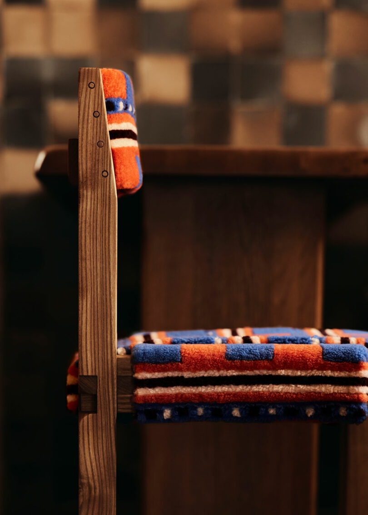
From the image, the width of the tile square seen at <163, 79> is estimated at 0.098 m.
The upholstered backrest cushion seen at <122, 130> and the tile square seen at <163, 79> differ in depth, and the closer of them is the upholstered backrest cushion.
